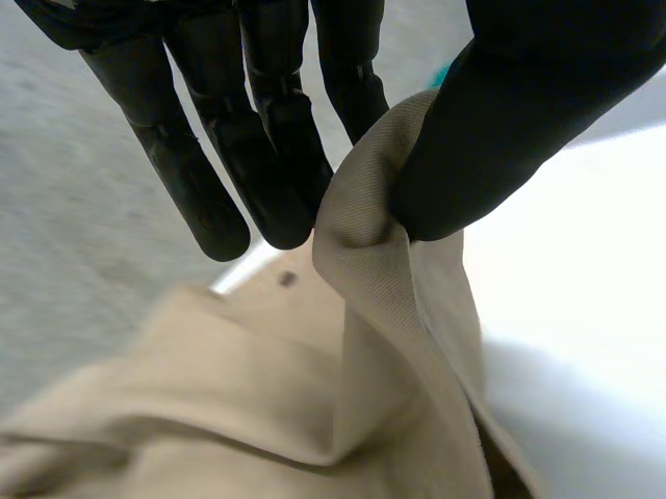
Check which of the spot at pixel (x=265, y=245) and the spot at pixel (x=602, y=264) is farther from the camera.
=> Probably the spot at pixel (x=265, y=245).
Which is nearer to the camera, would you say: the spot at pixel (x=614, y=345) or the spot at pixel (x=13, y=360)?
=> I'd say the spot at pixel (x=614, y=345).
Nearer to camera: the spot at pixel (x=615, y=348), or the spot at pixel (x=111, y=143)?
=> It looks like the spot at pixel (x=615, y=348) is nearer.
Need depth of the spot at pixel (x=558, y=454) from the camera.
=> Depth: 140 millimetres.
What is the true 3D distance from the spot at pixel (x=615, y=348) to the spot at pixel (x=265, y=245)?
=> approx 520 millimetres
For the log: distance between the spot at pixel (x=614, y=345) and the spot at pixel (x=602, y=264)?
=> Around 54 millimetres, point to point.
